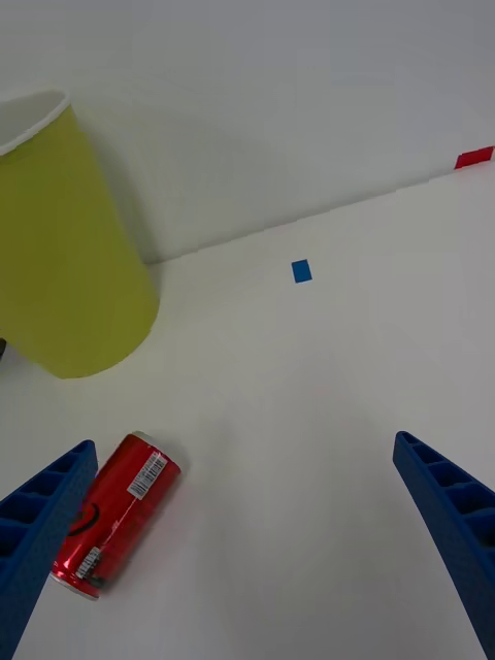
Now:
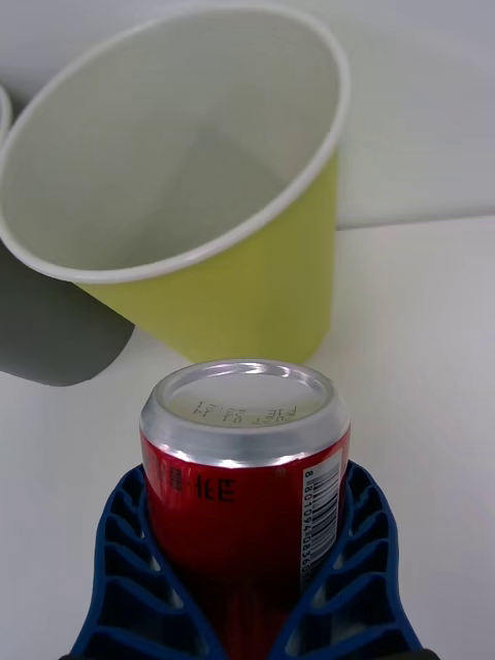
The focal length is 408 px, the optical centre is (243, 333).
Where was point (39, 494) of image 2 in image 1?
out of view
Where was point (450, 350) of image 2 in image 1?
[242, 318]
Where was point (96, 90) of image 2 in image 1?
out of view
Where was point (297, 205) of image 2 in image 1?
[25, 162]
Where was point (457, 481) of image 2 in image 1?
[245, 403]
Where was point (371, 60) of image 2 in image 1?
[136, 129]
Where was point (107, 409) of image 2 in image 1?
out of view
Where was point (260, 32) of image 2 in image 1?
[46, 111]
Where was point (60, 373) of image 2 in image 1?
out of view
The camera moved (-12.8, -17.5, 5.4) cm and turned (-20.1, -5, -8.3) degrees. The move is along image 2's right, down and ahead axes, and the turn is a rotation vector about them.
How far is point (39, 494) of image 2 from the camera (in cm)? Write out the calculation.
In image 1: out of view, so can't triangulate
Depth by eye ≈ 38.9 cm
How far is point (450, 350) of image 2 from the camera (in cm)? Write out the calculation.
In image 1: (242, 318)
Lens distortion: small
Without the rotation = (242, 318) rotated by (20.1, 5, 8.3) degrees = (293, 169)
Shift in y = 169 − 350 = -181 px
Pixels from centre = 169 − 333 = -164 px
Depth = (focal length × move down − pixels from centre × move ahead) ÷ shift = (408 × (-17.5) − (-164) × 5.4) ÷ (-181) = (-7140 − (-885.6)) ÷ (-181) = -6254.4 ÷ (-181) = 34.6 cm
